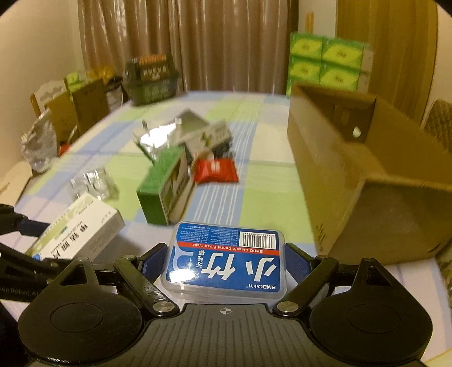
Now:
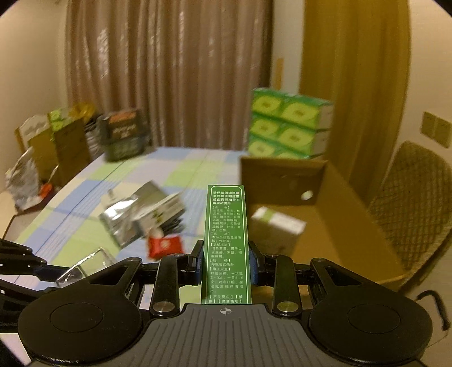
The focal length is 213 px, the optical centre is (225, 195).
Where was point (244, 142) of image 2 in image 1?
hidden
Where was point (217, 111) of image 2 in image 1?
[243, 67]
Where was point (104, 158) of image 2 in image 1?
[131, 104]
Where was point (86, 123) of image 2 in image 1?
[106, 84]
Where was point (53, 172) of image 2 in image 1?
[72, 132]
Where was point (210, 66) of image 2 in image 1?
[235, 23]
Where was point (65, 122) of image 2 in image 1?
[84, 84]
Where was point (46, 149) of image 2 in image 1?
[65, 109]
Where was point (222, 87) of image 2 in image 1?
[248, 43]
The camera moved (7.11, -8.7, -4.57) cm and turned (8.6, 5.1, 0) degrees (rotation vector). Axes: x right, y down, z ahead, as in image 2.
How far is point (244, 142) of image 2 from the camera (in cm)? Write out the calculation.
In image 1: hidden, so can't triangulate
Depth by eye ≈ 164.2 cm
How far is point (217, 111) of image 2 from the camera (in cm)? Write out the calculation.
In image 1: (243, 67)
Lens distortion: too large to triangulate
Depth by eye ≈ 152.8 cm
